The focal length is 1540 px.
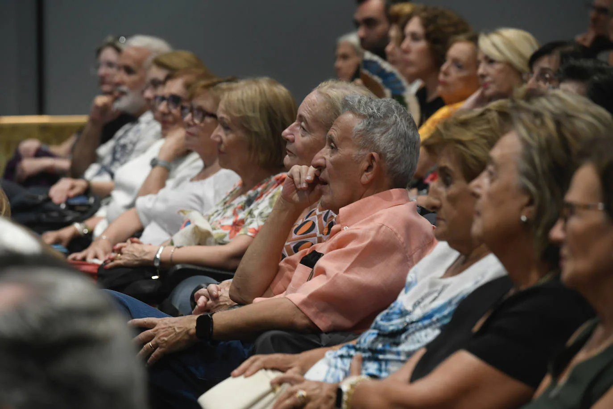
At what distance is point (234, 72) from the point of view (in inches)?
559

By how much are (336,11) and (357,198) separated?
28.1 feet

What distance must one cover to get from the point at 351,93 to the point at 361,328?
1245mm

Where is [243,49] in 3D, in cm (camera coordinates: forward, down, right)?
(1413, -142, -58)

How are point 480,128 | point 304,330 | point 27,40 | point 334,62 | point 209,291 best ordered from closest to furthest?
point 480,128
point 304,330
point 209,291
point 334,62
point 27,40

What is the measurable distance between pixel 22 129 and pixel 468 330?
11254 mm

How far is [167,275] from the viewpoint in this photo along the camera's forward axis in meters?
6.34

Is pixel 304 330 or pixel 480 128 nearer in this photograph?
pixel 480 128

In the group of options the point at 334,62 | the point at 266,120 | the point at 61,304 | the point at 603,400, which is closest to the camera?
the point at 61,304

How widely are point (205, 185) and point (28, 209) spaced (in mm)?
2169

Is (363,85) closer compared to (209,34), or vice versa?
(363,85)

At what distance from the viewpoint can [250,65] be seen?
1409 cm

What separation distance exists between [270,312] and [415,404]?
1.36 metres

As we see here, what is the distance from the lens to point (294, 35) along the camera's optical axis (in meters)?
13.6

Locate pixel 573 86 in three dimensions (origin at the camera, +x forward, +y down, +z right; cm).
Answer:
(554, -43, 96)

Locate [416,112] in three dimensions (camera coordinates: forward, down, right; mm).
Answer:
(9315, -559, 663)

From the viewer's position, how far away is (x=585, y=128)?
317cm

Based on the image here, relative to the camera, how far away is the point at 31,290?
185 cm

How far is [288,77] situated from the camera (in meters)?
13.7

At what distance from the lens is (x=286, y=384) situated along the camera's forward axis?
3.98 m

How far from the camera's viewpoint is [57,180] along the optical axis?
11.8 meters

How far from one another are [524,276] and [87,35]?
1286 cm

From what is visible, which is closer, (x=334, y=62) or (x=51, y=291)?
(x=51, y=291)
